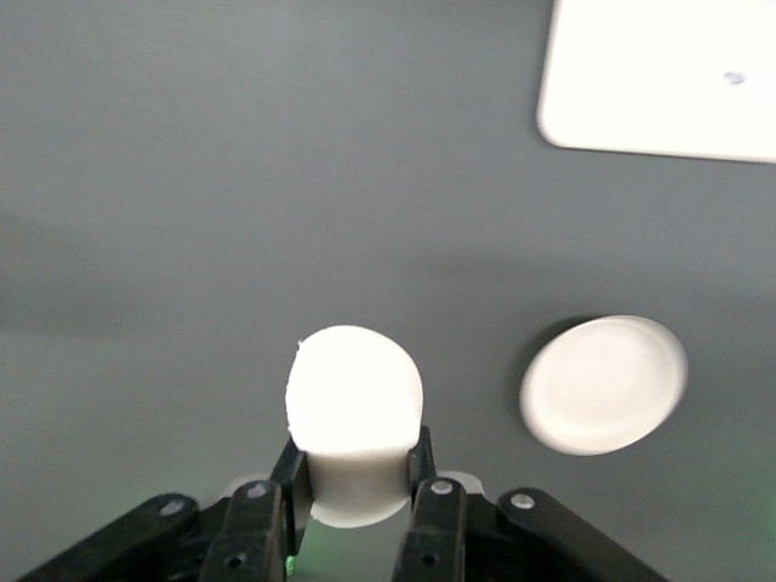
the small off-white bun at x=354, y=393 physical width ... 4 centimetres.
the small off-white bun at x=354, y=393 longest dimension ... 6 centimetres.
